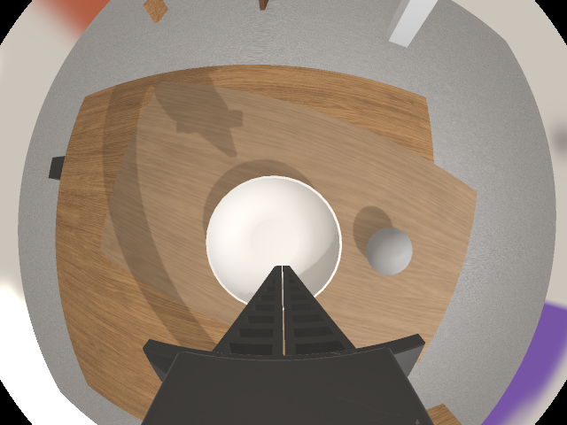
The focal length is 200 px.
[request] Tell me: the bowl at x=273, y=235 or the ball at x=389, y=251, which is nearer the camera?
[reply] The ball.
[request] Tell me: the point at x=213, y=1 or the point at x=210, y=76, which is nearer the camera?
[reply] The point at x=210, y=76.
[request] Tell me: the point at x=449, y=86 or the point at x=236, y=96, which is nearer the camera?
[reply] The point at x=236, y=96.
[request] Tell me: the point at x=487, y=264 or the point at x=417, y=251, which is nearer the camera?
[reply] The point at x=417, y=251.
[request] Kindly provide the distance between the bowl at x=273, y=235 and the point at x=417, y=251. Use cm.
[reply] 24.0cm.
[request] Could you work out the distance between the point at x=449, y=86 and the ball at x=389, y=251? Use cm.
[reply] 215.1cm.
